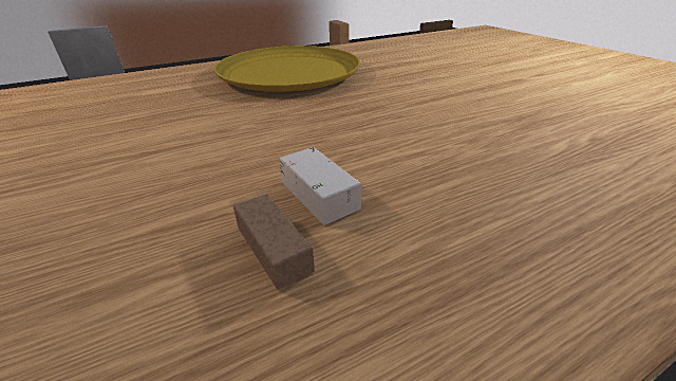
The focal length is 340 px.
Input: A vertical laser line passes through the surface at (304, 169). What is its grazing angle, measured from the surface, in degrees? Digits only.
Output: 90
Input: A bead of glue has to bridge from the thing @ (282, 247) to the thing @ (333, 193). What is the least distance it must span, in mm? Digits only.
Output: 26
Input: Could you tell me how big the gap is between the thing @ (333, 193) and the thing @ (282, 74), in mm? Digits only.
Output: 180
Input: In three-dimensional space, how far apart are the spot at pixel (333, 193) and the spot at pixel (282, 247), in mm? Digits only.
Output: 55
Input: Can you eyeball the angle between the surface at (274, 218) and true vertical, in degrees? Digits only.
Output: 90
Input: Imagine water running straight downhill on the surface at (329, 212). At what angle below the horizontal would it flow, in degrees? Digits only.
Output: 90
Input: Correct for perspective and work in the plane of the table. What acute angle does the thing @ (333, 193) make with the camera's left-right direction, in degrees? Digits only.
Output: 56
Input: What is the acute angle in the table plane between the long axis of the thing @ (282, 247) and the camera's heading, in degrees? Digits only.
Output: 33
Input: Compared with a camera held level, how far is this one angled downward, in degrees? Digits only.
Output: 35
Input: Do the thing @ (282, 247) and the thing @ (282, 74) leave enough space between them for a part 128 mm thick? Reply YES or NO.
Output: YES
